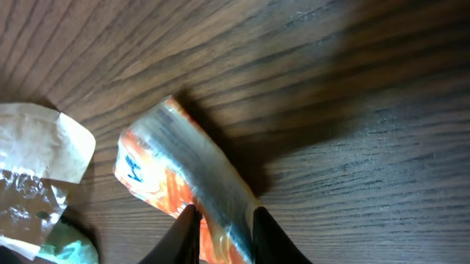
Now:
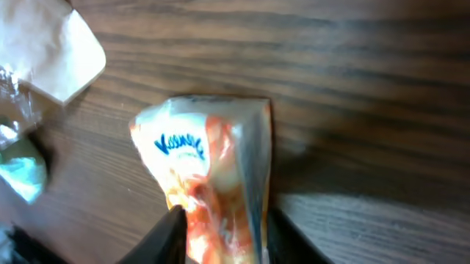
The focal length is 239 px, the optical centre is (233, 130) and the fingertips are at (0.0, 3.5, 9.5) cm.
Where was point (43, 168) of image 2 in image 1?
[92, 247]
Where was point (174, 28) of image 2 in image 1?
[123, 94]
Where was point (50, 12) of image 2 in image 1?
[45, 121]
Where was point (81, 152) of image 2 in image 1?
[112, 220]
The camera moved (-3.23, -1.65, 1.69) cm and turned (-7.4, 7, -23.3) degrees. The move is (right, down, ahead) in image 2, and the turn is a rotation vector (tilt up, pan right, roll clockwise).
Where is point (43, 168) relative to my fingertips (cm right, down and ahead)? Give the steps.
Match in image 1: (92, 247)
Lens distortion: small
With the camera's turn undone = (92, 247) rotated by (7.4, -7, 23.3) degrees = (25, 147)
Disparity in y = 147 - 168 = -21 px
Pixels from centre = 147 - 130 = 17 px
Depth = (focal length * move down - pixels from centre * move ahead) / disparity = (239 * (-1.65) - 17 * 1.69) / (-21) = (-394.35 - 28.73) / (-21) = -423.08 / (-21) = 20.1 cm
Right of the camera = (x - centre x) * depth / focal length = (43 - 233) * 20.1 / 239 = -16.0 cm
Down from the camera = (y - centre y) * depth / focal length = (168 - 130) * 20.1 / 239 = 3.2 cm
Offset = (right, down, depth) - fingertips = (-16.0, 3.2, 20.1) - (0.0, 3.5, 9.5) = (-16.0, -0.3, 10.6) cm
Between the fingers? no
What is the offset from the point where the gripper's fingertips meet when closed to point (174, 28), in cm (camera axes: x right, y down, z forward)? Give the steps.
Match in image 1: (123, 94)
Lens distortion: small
With the camera's turn undone = (123, 94) rotated by (7.4, -7, 23.3) degrees = (114, 7)
Disparity in x = 114 - 174 = -60 px
Pixels from centre = 114 - 233 = -119 px
Depth = (focal length * move right - pixels from centre * move ahead) / disparity = (239 * (-3.23) - (-119) * 1.69) / (-60) = (-771.97 - (-201.11)) / (-60) = -570.86 / (-60) = 9.5 cm
Right of the camera = (x - centre x) * depth / focal length = (174 - 233) * 9.5 / 239 = -2.3 cm
Down from the camera = (y - centre y) * depth / focal length = (28 - 130) * 9.5 / 239 = -4.1 cm
Offset = (right, down, depth) - fingertips = (-2.3, -4.1, 9.5) - (0.0, 3.5, 9.5) = (-2.3, -7.6, 0.0) cm
Between the fingers? no
